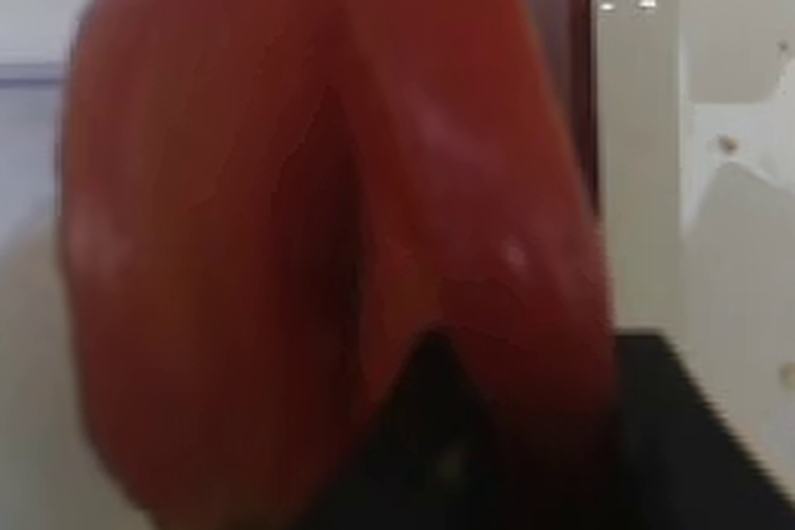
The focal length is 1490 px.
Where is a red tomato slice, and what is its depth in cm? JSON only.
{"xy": [476, 135], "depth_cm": 10.2}
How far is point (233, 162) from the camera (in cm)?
11.0
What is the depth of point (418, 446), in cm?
9.6
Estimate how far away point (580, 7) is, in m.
0.160
